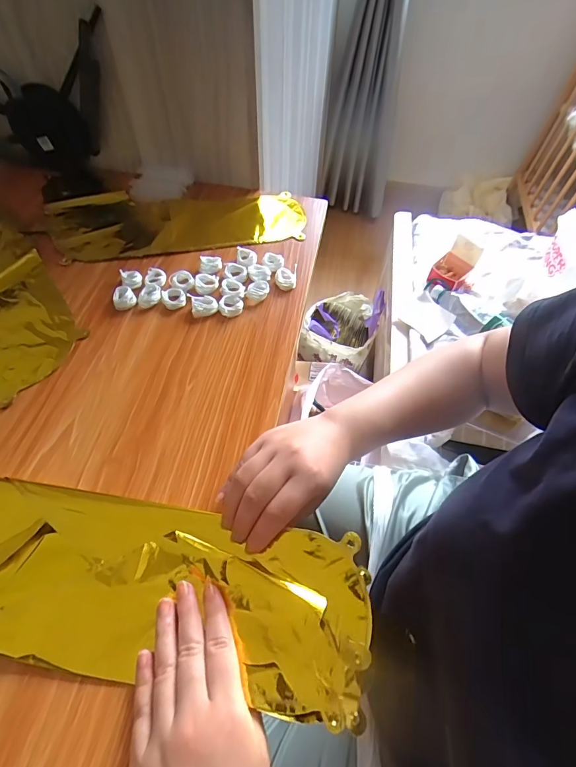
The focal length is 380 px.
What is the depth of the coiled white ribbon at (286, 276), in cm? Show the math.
Opposite edges: (284, 266), (284, 291)
True size ≈ 3.3 cm
Size in pixels = 291 - 266 = 25 px
Distance from the camera = focal length · true size / size in pixels = 380 · 3.3 / 25 = 50.2 cm
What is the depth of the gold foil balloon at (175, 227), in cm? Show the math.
Opposite edges: (48, 233), (302, 207)
True size ≈ 38.3 cm
Size in pixels = √((302 - 48)² + (233 - 207)²) = 255 px
Distance from the camera = focal length · true size / size in pixels = 380 · 38.3 / 255 = 57.1 cm
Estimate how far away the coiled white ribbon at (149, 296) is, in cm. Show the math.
Opposite edges: (149, 283), (149, 309)
True size ≈ 3.2 cm
Size in pixels = 309 - 283 = 26 px
Distance from the camera = focal length · true size / size in pixels = 380 · 3.2 / 26 = 46.8 cm
